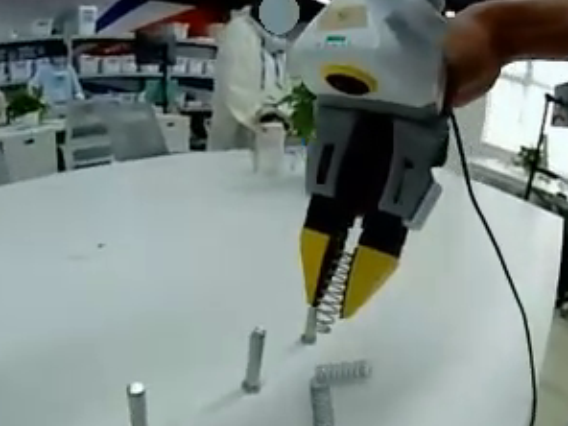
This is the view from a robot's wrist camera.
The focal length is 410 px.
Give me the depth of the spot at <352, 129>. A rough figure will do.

10 inches

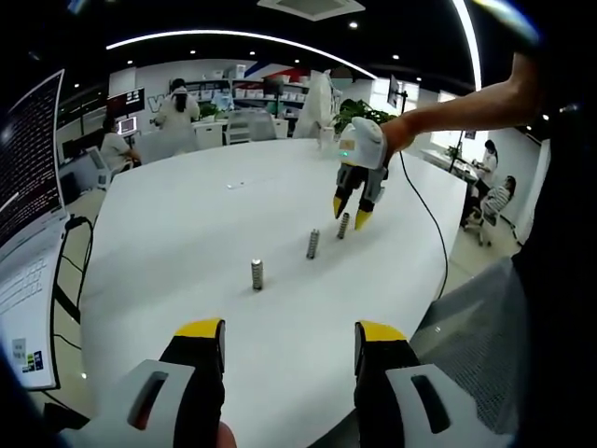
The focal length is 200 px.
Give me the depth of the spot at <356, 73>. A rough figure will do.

181 inches

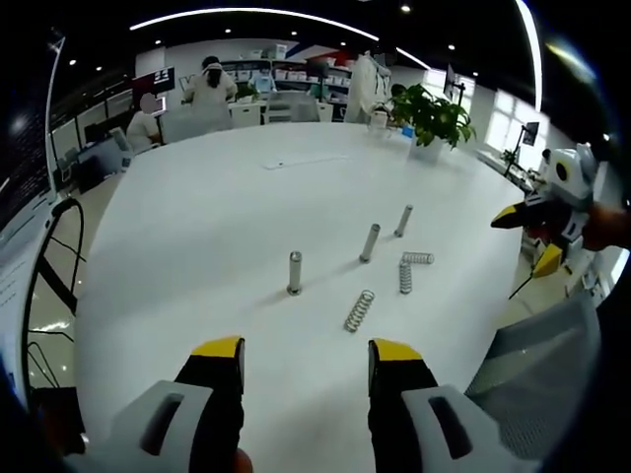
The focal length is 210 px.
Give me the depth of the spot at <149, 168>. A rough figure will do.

20 inches

